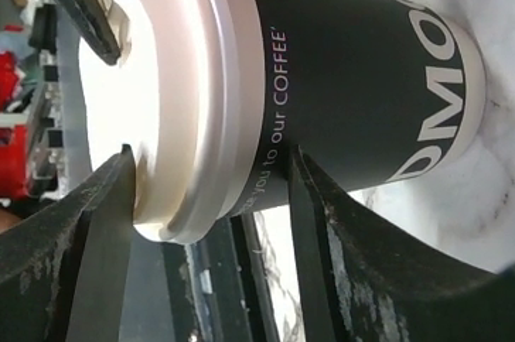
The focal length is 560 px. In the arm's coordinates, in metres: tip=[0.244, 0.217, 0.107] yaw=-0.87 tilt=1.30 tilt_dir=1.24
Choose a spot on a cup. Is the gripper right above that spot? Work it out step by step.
Cup: pixel (252, 58)
Where the gripper would land: (390, 164)
Error right in the image ≈ 0.019 m (measured in the arm's xy plane; from this camera angle, the point appears left of the landing spot)
Error up in the image ≈ 0.027 m
Image right, in the arm's axes = (cos(yaw), sin(yaw)) = (cos(-0.87), sin(-0.87)) = (0.645, -0.764)
Image up, in the arm's axes = (-sin(yaw), cos(yaw)) = (0.764, 0.645)
Move = error right × image right + error up × image up = 0.019 × (0.645, -0.764) + 0.027 × (0.764, 0.645) = (0.033, 0.003) m
New position = tip + move = (0.244, 0.217) + (0.033, 0.003) = (0.277, 0.220) m
Distance to move = √(0.033² + 0.003²) = 0.033 m
Lined up (within 0.02 m)? 0.033 ≥ 0.02, so no
